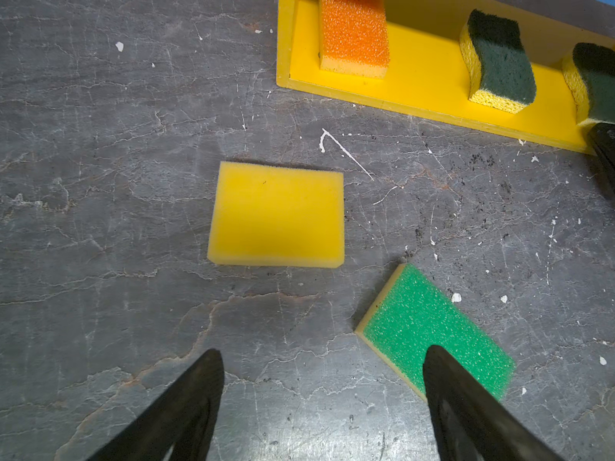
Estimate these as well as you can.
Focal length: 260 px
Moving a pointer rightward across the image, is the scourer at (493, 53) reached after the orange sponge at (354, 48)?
yes

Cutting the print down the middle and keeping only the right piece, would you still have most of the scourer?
yes

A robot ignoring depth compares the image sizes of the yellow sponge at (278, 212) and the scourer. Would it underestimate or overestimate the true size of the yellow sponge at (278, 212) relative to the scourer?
overestimate

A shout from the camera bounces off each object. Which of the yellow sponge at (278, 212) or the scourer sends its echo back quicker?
the yellow sponge

